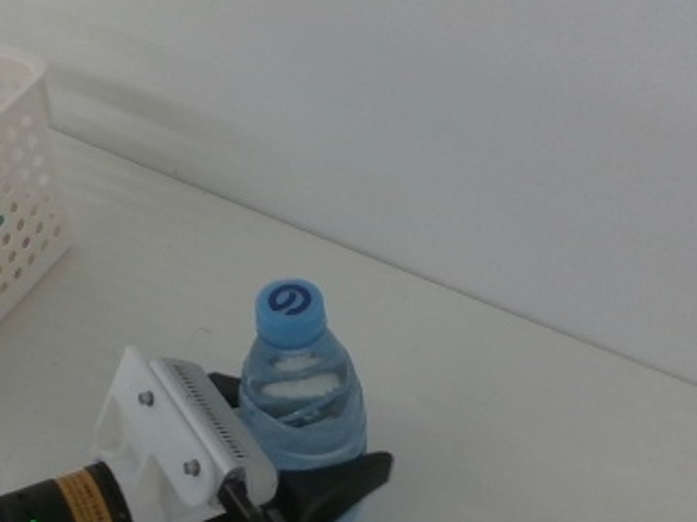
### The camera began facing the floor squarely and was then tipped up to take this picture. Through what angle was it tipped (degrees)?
About 44 deg

